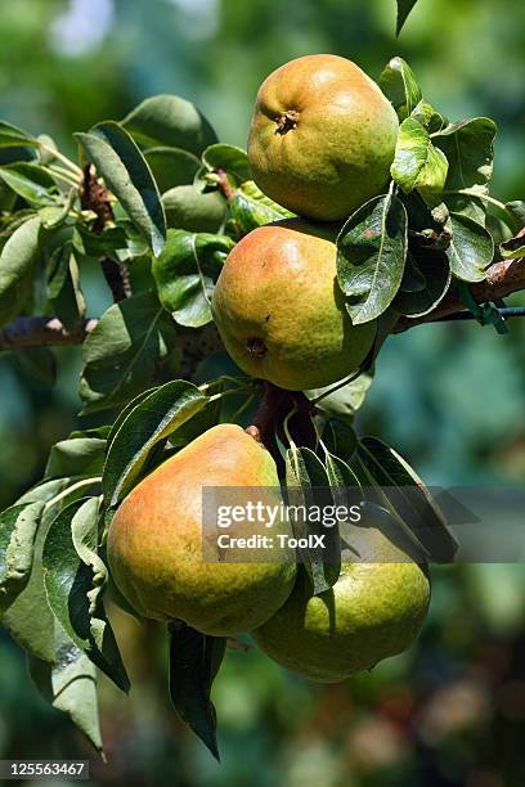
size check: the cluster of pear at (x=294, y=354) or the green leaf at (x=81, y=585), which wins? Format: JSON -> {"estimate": "cluster of pear"}
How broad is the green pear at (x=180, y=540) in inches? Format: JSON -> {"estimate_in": 3.0}
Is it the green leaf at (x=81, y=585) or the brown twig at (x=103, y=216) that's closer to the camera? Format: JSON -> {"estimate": "green leaf"}
